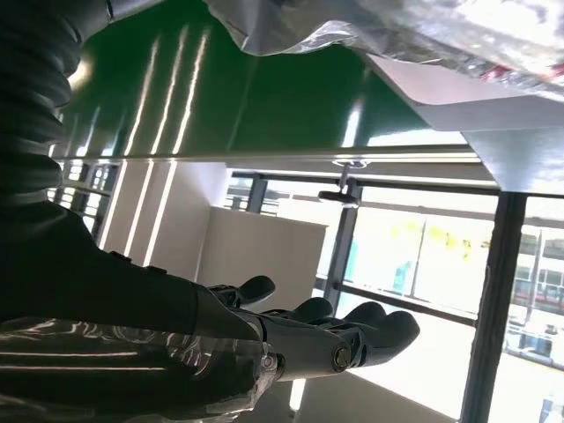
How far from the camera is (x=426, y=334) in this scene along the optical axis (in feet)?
10.089

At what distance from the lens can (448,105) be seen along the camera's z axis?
24.9cm

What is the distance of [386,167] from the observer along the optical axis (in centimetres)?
346.4

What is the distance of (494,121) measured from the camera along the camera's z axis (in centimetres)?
25.2
